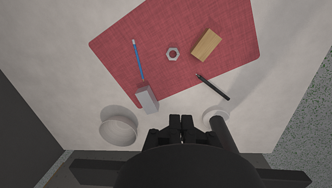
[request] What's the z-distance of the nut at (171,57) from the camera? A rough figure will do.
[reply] 0.33 m
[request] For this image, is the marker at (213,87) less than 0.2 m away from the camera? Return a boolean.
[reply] false
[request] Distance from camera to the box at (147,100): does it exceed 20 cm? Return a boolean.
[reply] true
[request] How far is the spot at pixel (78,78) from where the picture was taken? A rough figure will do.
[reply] 0.40 m
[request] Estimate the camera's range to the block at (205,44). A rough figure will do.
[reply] 0.29 m
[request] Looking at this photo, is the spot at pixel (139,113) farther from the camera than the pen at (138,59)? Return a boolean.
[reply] true
